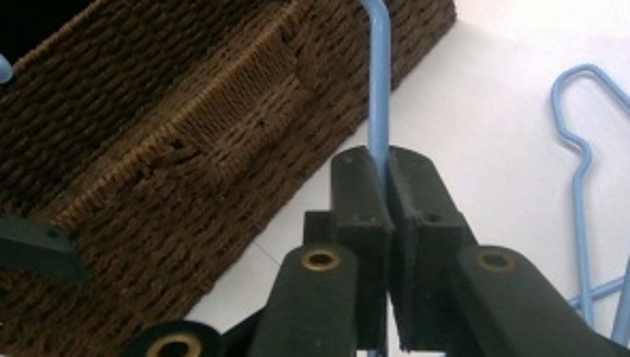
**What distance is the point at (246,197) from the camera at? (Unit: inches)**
Roughly 12.4 inches.

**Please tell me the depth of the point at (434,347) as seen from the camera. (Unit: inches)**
Close to 3.1 inches.

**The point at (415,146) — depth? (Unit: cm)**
It's about 31.5 centimetres away.

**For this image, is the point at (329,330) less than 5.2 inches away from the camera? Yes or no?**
Yes.

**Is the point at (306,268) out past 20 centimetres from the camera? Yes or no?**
No.

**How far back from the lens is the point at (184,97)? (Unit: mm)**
About 489 millimetres from the camera.

